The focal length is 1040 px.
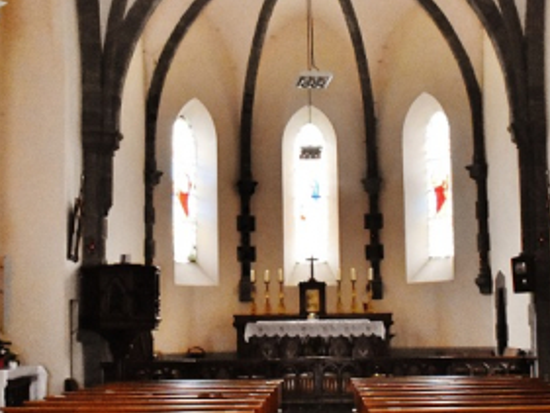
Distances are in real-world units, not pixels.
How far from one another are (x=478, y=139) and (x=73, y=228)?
32.2ft

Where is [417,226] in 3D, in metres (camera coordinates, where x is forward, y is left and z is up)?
(24.95, -3.44, -0.47)

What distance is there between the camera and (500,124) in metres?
20.6

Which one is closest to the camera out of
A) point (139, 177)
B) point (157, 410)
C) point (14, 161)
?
point (157, 410)

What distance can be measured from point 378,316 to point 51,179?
9.82m

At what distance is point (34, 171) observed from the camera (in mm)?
15757

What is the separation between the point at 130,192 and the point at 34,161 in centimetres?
499

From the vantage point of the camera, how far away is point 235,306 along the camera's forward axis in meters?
24.9

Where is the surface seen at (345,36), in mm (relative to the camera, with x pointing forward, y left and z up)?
(25496, -1739, 4194)

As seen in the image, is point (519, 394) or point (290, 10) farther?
point (290, 10)

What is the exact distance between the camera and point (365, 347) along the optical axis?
20.7m

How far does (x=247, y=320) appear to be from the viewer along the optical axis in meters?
23.2

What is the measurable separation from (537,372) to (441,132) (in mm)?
9075

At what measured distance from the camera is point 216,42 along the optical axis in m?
24.9

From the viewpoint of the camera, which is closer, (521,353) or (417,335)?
(521,353)

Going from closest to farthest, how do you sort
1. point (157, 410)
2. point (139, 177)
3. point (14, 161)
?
point (157, 410), point (14, 161), point (139, 177)

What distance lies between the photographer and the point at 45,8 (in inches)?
611

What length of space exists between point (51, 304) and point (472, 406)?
8.34 metres

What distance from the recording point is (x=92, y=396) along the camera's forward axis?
11.5 m

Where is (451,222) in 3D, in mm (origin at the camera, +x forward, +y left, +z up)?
(23954, -4078, -360)

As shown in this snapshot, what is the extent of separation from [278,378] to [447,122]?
9.74 meters

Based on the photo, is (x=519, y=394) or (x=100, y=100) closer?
(x=519, y=394)

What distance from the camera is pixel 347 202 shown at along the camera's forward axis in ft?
83.1
